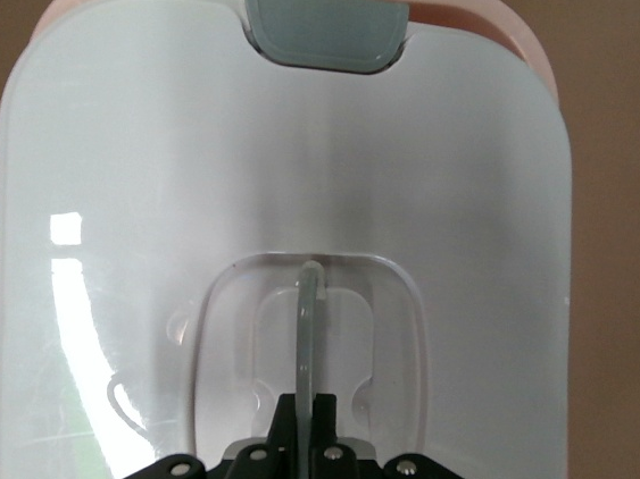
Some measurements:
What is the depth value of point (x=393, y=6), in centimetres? 20.1 centimetres
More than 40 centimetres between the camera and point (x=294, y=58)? No
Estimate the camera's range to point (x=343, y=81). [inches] 7.9 inches
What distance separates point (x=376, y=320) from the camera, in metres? 0.201 metres
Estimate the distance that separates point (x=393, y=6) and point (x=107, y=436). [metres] 0.222 metres
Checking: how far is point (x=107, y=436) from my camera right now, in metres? 0.178 metres
